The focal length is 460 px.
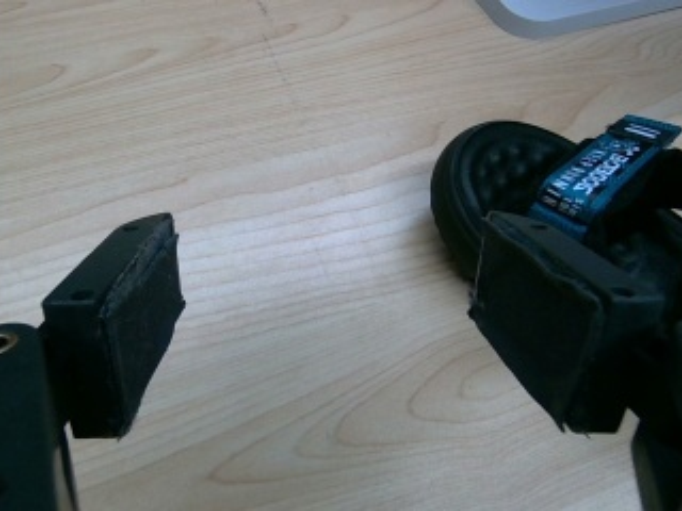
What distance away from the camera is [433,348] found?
19.1cm

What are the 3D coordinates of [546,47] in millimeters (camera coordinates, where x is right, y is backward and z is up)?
(124, -291, 126)

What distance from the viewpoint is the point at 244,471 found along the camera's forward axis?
160 millimetres

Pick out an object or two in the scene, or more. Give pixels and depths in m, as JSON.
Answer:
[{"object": "sandal", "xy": [582, 190], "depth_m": 0.154}]

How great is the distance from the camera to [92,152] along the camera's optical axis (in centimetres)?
21.5

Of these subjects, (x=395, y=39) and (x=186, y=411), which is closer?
(x=186, y=411)

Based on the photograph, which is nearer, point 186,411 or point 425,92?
point 186,411

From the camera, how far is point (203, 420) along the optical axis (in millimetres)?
166

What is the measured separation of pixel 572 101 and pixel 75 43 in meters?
0.282

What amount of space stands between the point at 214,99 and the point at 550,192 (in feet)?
0.560

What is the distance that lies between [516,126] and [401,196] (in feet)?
0.187

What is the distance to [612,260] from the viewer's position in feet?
0.634

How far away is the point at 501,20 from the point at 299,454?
0.903ft

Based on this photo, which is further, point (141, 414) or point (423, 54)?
point (423, 54)

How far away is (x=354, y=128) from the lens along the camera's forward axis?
0.793 feet

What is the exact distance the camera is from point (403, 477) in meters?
0.167

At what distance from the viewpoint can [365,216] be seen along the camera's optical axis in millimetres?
217

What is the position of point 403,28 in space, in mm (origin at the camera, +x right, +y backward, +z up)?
(38, -284, 138)
